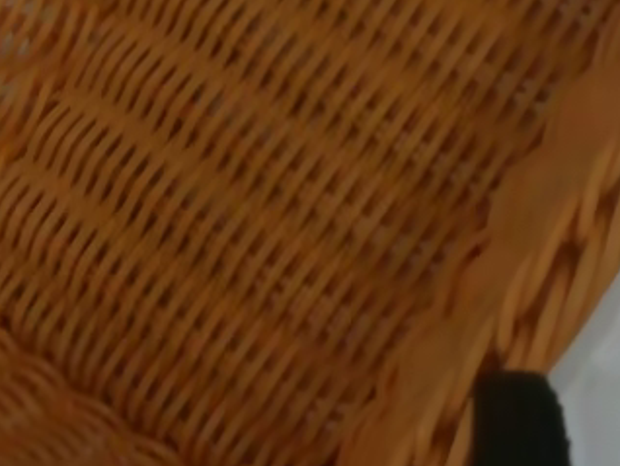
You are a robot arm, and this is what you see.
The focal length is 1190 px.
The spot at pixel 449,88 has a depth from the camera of 29.0 centimetres.
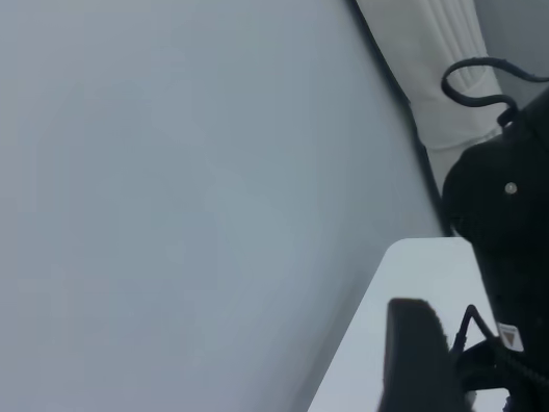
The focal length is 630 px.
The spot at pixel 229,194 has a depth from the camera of 72.8 centimetres.
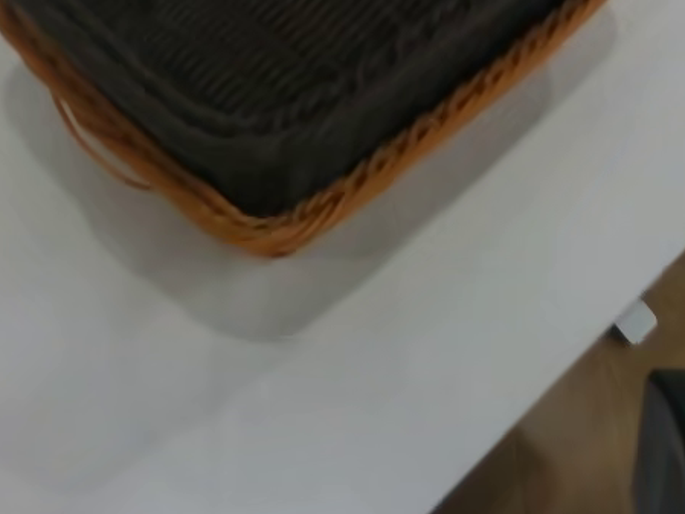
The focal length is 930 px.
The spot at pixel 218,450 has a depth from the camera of 43.8 centimetres.
